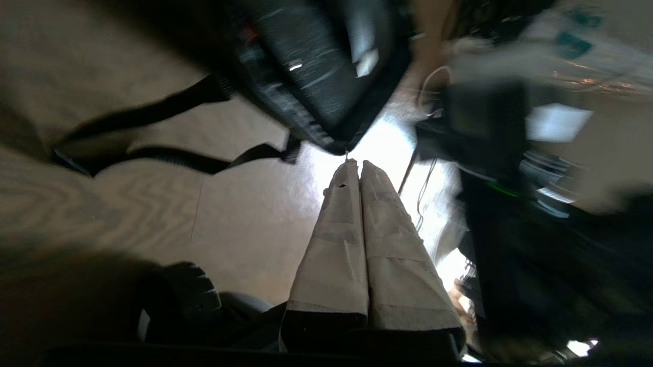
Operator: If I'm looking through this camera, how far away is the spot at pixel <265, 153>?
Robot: Approx. 42.3 centimetres
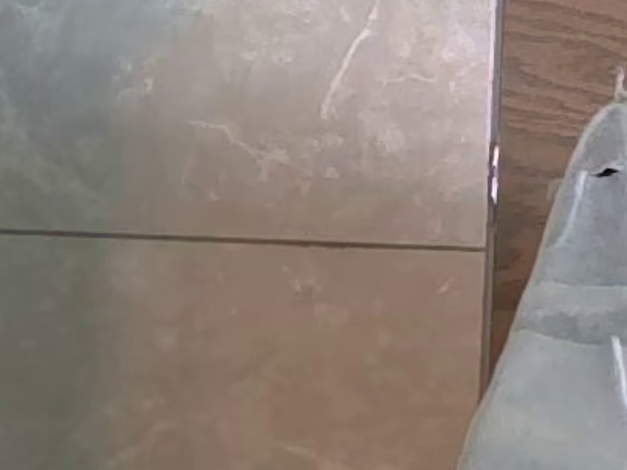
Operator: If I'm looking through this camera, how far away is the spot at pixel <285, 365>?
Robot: Approx. 62.2 centimetres
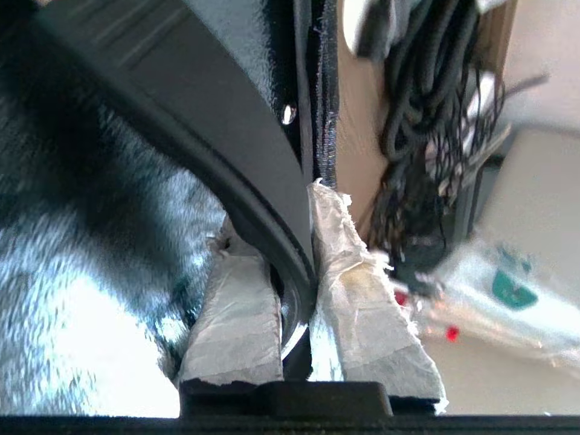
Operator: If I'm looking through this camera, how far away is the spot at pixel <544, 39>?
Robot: Approx. 83.9 centimetres
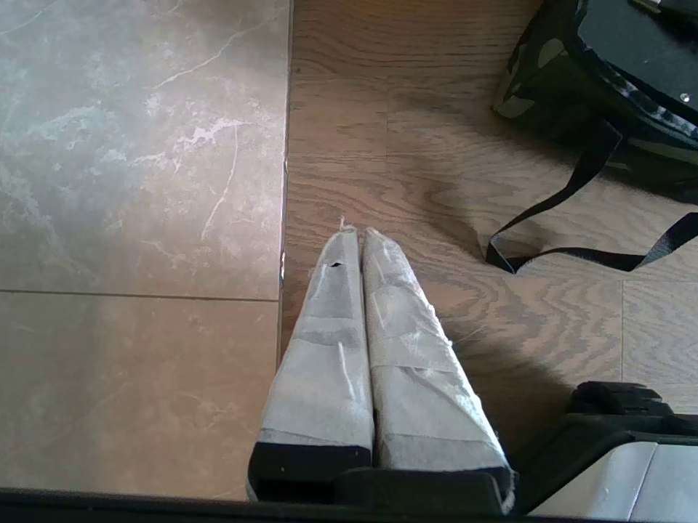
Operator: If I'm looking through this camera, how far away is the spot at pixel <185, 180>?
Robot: Approx. 60.0 centimetres
